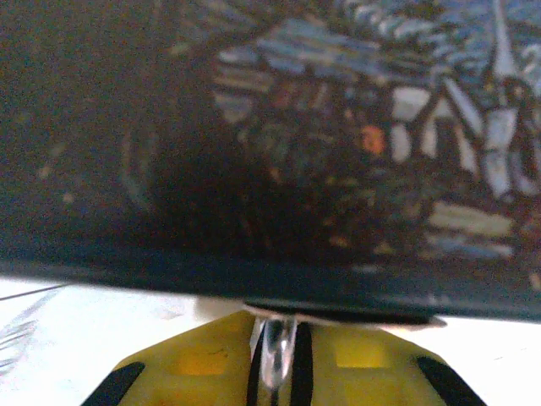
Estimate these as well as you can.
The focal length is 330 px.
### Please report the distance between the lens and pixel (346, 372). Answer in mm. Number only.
59

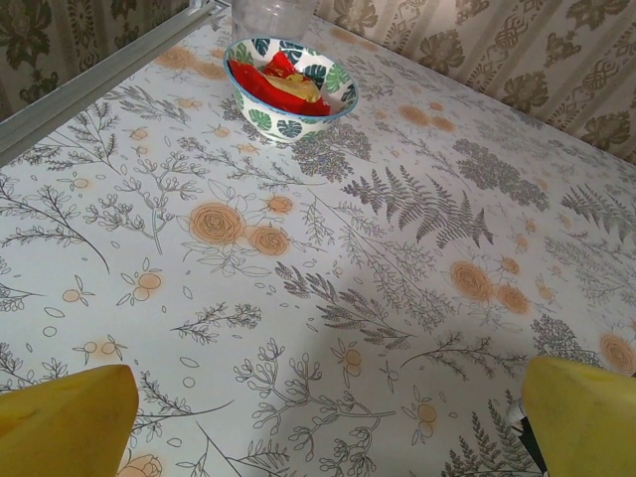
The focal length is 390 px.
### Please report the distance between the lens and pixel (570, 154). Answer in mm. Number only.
554

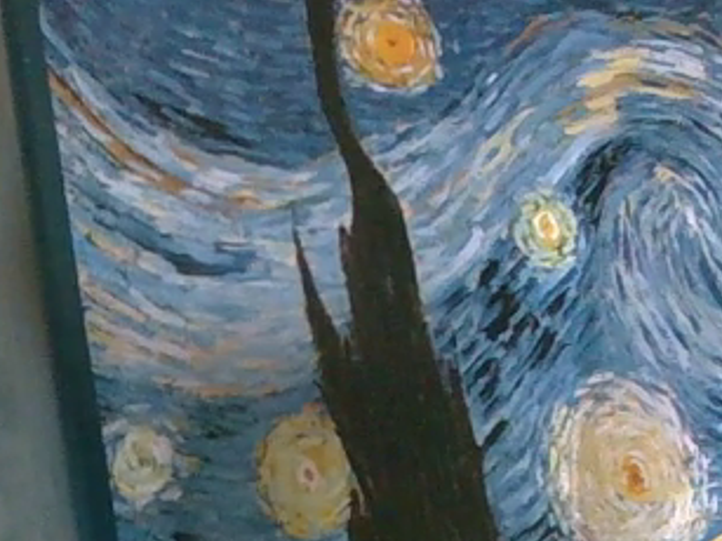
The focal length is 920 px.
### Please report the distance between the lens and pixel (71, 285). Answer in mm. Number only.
79

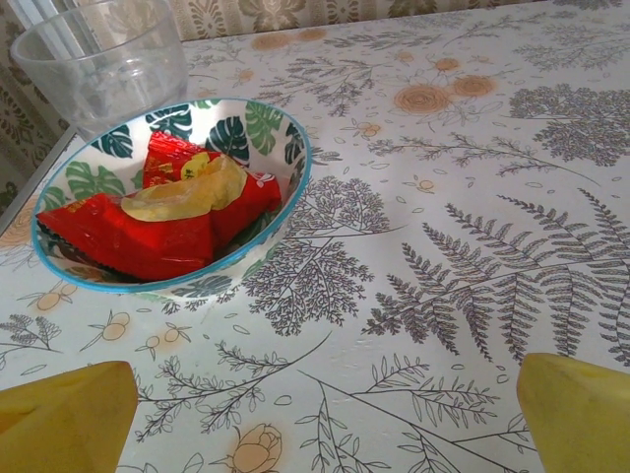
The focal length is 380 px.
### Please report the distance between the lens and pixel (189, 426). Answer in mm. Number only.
152

